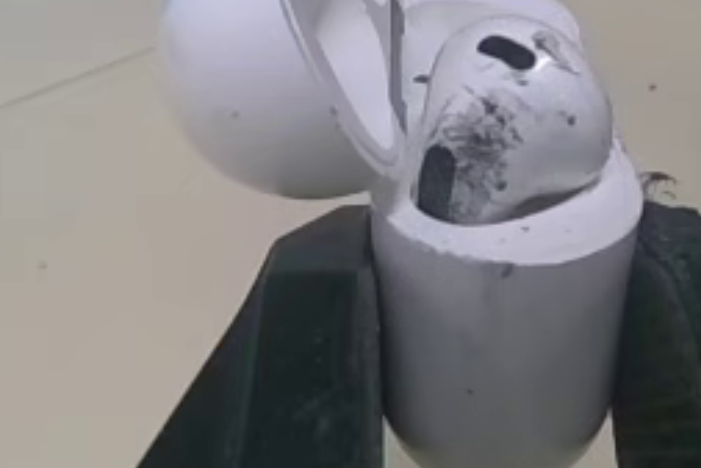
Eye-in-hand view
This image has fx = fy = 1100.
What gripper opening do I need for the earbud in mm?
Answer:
Approximately 14 mm.
